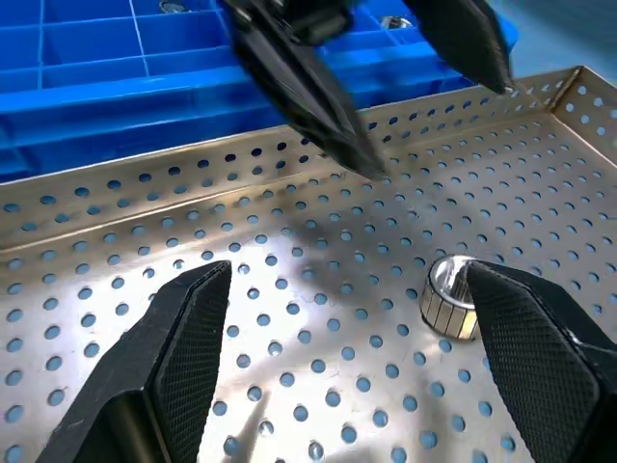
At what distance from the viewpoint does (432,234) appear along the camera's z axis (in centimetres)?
21.7

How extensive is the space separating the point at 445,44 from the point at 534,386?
0.492ft

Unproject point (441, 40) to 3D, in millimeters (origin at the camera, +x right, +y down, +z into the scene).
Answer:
(61, -86, 168)

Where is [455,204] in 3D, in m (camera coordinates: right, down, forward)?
(0.092, -0.017, 0.232)

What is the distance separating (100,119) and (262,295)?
11.5 cm

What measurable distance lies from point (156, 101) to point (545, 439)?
0.195 metres

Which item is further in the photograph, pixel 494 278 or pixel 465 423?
pixel 465 423

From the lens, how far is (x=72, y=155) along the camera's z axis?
188 mm

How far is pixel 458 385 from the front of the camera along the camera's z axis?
6.59 inches

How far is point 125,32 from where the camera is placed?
25.9 cm

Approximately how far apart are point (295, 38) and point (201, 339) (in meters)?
0.109

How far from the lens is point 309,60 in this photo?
5.27 inches

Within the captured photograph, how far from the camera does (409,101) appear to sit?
22.9cm

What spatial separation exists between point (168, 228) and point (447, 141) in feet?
0.643

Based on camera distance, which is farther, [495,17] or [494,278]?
[495,17]

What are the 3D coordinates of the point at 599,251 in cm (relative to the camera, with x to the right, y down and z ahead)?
(17.2, 1.1, 21.9)

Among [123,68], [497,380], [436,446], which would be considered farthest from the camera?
[123,68]

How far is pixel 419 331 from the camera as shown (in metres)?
0.181

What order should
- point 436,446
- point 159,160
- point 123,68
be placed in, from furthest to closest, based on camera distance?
point 123,68, point 159,160, point 436,446

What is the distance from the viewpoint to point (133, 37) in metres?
0.262

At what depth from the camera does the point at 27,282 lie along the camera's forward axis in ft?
0.573

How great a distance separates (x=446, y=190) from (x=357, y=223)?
0.067 meters

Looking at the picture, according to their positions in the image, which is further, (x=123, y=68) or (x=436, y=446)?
(x=123, y=68)
